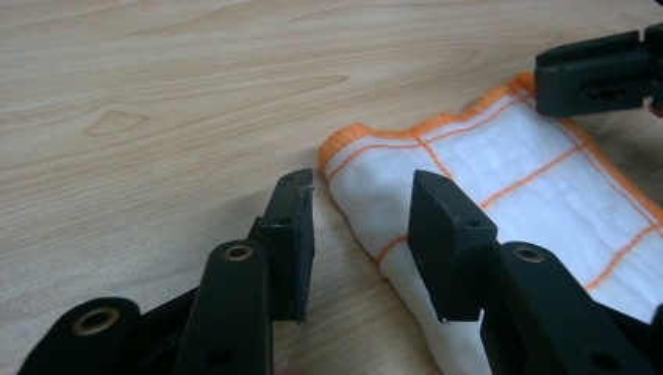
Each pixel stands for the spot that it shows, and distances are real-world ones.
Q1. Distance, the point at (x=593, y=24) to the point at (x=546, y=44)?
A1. I'd say 7.8cm.

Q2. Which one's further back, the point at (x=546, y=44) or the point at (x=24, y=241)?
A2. The point at (x=546, y=44).

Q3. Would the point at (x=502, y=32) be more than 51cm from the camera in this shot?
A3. no

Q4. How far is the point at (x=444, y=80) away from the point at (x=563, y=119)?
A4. Somewhere around 6.7cm.

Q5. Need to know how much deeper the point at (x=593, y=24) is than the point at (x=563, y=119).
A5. Depth difference is 9.2cm.

